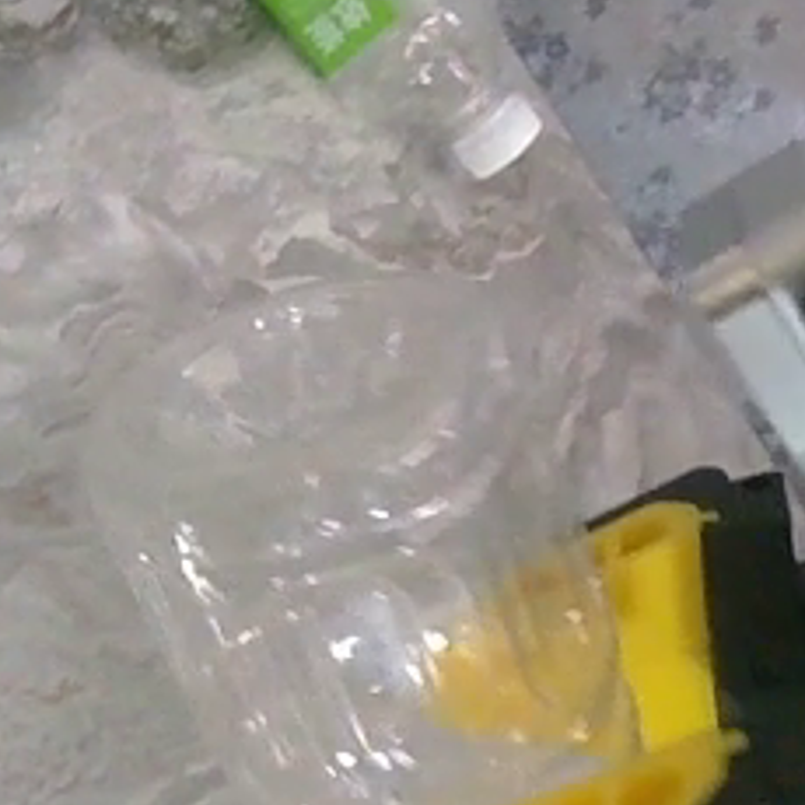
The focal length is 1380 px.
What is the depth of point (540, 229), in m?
0.57
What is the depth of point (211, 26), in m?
0.46
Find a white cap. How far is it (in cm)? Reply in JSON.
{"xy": [509, 127], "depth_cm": 50.2}
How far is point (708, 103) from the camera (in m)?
0.67
